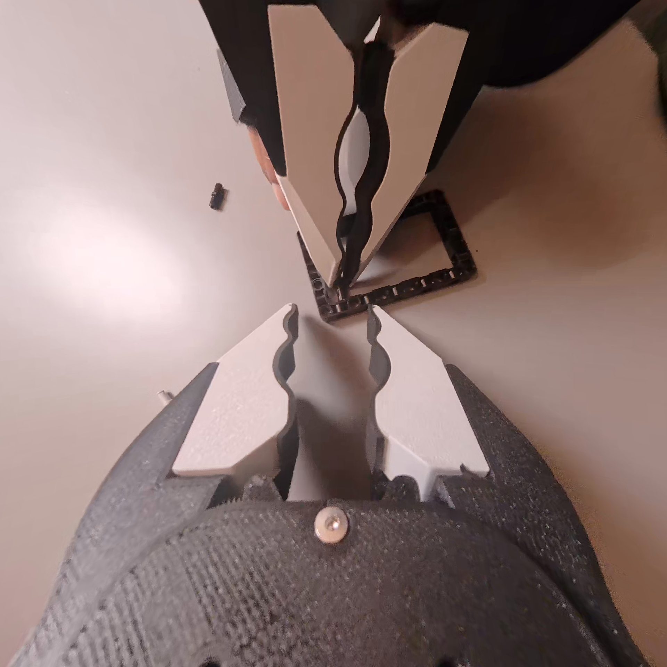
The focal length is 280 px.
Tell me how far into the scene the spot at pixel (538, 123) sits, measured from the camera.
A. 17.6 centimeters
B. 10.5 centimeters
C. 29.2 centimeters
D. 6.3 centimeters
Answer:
A.
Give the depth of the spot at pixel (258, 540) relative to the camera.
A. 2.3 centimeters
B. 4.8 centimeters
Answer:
B.
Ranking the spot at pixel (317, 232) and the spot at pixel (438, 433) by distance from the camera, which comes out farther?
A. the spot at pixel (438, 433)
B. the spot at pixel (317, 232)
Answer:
B.
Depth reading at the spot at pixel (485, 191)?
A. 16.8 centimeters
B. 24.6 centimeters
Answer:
A.
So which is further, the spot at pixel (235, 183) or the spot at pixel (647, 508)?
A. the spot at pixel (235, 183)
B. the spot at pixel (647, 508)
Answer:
A.
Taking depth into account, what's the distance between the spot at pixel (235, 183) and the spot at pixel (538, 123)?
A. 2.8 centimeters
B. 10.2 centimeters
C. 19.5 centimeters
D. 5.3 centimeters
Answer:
C.
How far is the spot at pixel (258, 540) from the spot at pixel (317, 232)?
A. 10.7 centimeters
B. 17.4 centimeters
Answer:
A.
